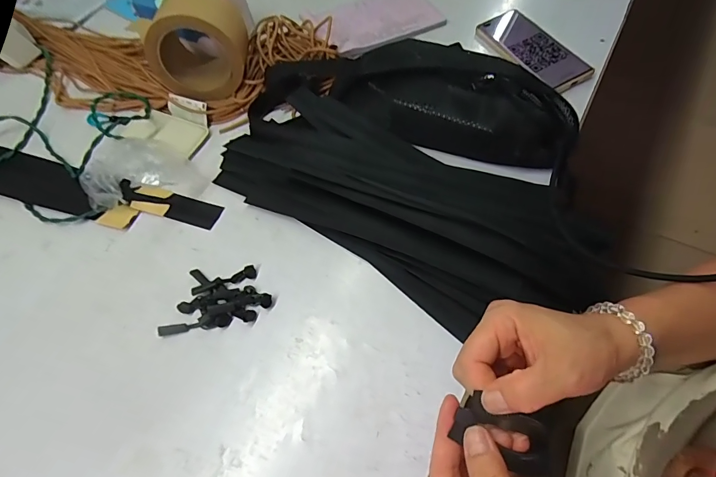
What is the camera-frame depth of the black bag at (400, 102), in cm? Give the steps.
Edges: (267, 71), (578, 123)
True span parallel to the image plane: about 37.0 cm
Span in the image = sqrt((578 - 267)^2 + (123 - 71)^2) = 315 px
Focal length: about 390 px
Distance = focal length * true span / span in the image = 390 * 37.0 / 315 = 45.8 cm
